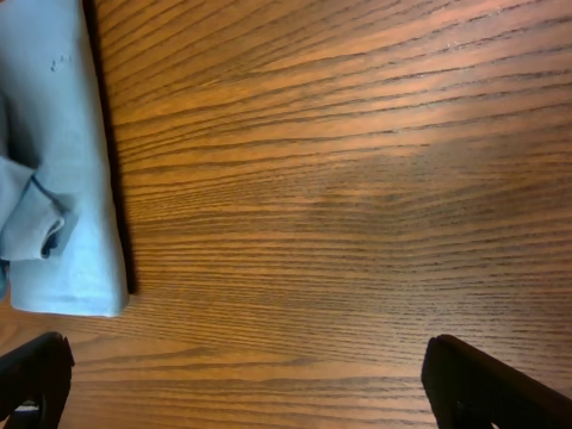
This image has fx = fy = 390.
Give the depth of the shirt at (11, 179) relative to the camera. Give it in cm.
It's 22.2 cm away.
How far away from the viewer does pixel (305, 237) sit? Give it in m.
I'd estimate 0.209 m.
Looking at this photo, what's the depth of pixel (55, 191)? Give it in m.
Estimated at 0.237 m.
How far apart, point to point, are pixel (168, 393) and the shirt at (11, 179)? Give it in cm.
Approximately 18.8 cm.
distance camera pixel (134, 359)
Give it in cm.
Depth: 29.2 cm.
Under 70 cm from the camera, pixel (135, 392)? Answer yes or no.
yes
